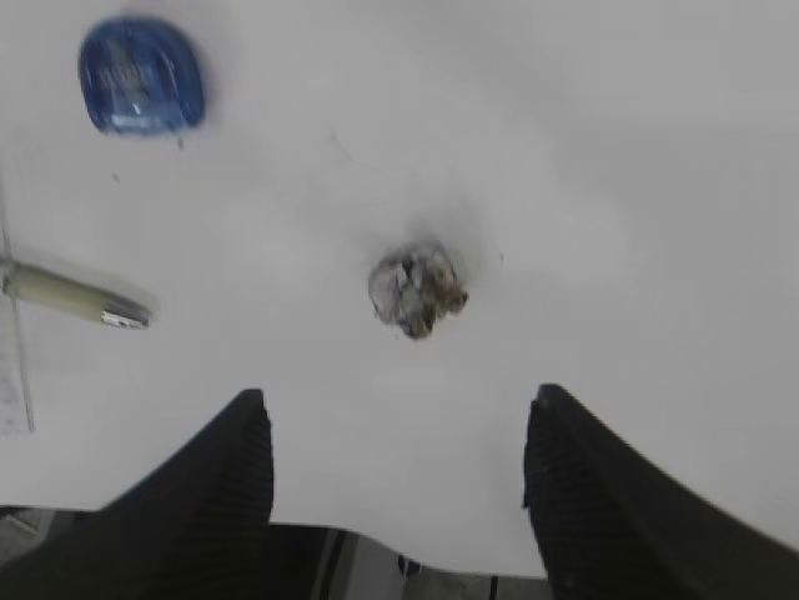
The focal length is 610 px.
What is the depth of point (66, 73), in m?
0.221
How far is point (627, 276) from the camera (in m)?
0.239
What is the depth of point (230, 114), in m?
0.224
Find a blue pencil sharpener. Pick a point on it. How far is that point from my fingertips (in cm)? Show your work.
Where the fingertips would meet: pixel (396, 404), depth ≈ 12.1 cm
Blue pencil sharpener: pixel (137, 65), depth ≈ 20.1 cm
Forward = object depth - fingertip depth = 20.1 - 12.1 = 8.0 cm
Right of the fingertips ≈ -8.5 cm
Down from the fingertips ≈ -9.4 cm
Straight-line distance = sqrt(forward^2 + right^2 + down^2) = sqrt(8.0^2 + (-8.5)^2 + (-9.4)^2) = 15.0 cm
